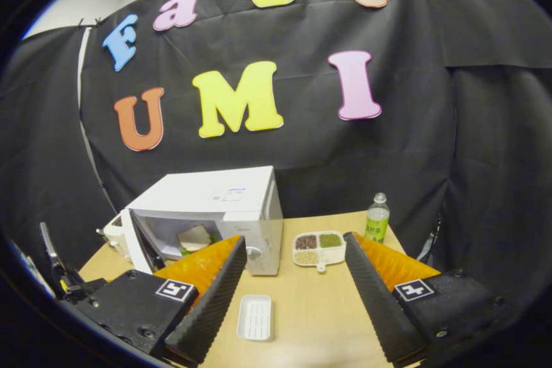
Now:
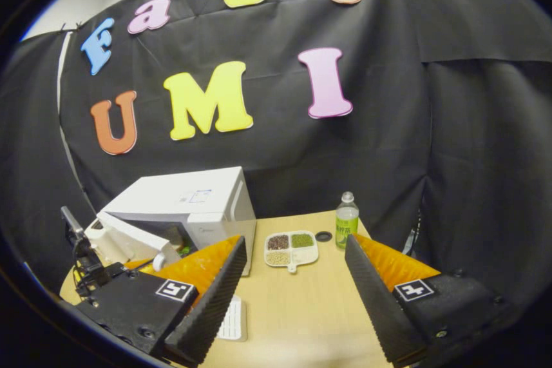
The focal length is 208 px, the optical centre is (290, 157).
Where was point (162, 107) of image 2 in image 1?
[190, 104]
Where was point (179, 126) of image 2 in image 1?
[208, 124]
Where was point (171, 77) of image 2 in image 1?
[200, 75]
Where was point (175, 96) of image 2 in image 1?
[204, 94]
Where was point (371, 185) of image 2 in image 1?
[397, 187]
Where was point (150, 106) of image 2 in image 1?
[178, 103]
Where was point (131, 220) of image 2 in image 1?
[156, 218]
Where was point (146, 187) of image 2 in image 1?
[173, 185]
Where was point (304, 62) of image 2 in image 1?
[334, 64]
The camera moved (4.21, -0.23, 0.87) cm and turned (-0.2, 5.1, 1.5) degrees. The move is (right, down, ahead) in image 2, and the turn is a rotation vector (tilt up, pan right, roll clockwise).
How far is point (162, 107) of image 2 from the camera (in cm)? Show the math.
Match in image 1: (190, 104)
Lens distortion: too large to triangulate
Estimated depth ≈ 72.4 cm
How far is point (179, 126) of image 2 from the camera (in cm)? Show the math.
Match in image 1: (208, 124)
Lens distortion: too large to triangulate
Estimated depth ≈ 76.1 cm
